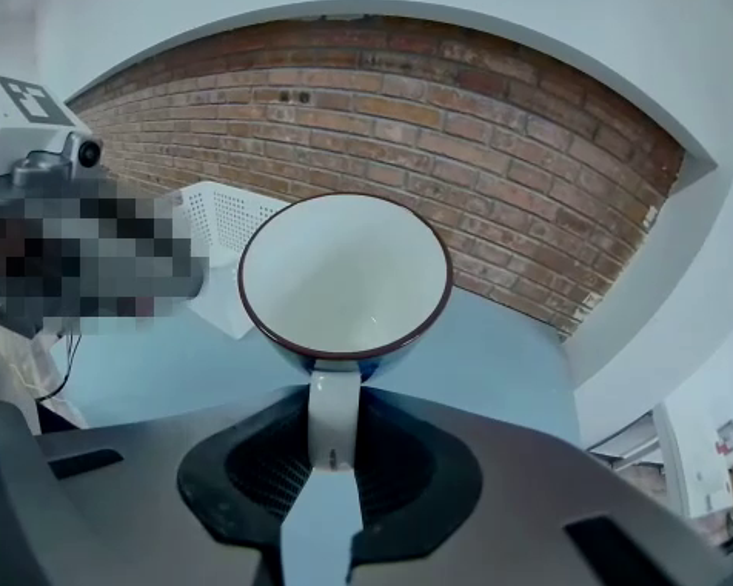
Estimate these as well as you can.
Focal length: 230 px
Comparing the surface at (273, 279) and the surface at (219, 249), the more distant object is the surface at (219, 249).
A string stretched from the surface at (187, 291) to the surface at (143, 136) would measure 1.505 m.
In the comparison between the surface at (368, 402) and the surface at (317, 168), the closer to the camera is the surface at (368, 402).
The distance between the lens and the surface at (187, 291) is 0.102 m.
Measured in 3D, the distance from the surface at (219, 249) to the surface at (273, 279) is 0.690 m.
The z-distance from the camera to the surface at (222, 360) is 0.396 m.
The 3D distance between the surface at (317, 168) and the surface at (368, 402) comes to 0.728 m.
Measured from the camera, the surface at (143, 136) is 0.744 m away.
